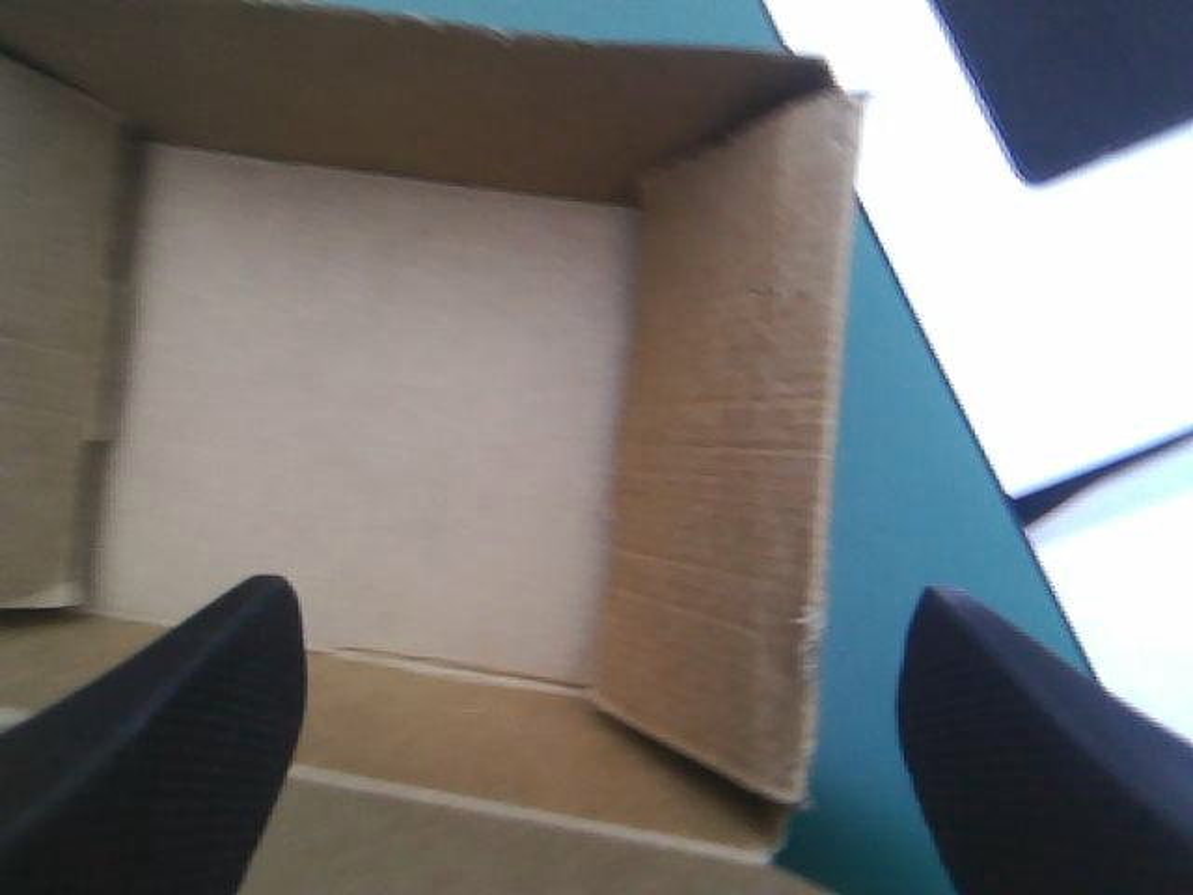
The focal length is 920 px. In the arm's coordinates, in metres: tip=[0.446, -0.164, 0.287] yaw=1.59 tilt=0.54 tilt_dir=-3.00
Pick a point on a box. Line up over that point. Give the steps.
Box: pixel (433, 321)
Where the gripper would land: (633, 597)
Offset right in the picture ~ -0.077 m
Offset up in the picture ~ 0.100 m
Picture right, in the arm's axes = (cos(yaw), sin(yaw)) = (cos(1.59), sin(1.59)) = (-0.019, 1.000)
Picture up, in the arm's axes = (-sin(yaw), cos(yaw)) = (-1.000, -0.019)
Move = offset right * picture right + offset up * picture up = -0.077 * (-0.019, 1.000) + 0.100 * (-1.000, -0.019) = (-0.099, -0.079) m
Target = tip + move = (0.446, -0.164) + (-0.099, -0.079) = (0.347, -0.243) m
Distance to move = sqrt((-0.099)**2 + (-0.079)**2) = 0.127 m
Lined up before moving (within 0.02 m)? 0.127 >= 0.02, so no
